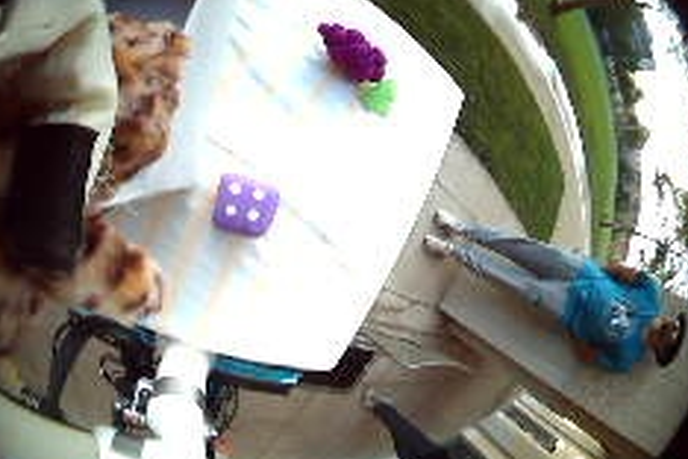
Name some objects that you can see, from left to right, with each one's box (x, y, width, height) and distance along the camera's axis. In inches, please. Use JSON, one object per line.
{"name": "purple dice", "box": [212, 174, 67, 61], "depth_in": 9.8}
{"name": "purple grape bunch", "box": [318, 24, 67, 58], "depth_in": 11.2}

